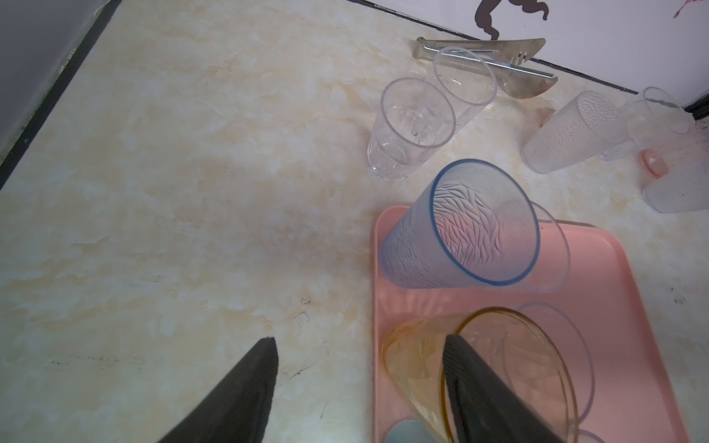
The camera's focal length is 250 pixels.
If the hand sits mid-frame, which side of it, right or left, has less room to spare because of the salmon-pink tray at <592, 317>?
right
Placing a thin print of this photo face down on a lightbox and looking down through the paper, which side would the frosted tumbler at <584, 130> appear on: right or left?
left
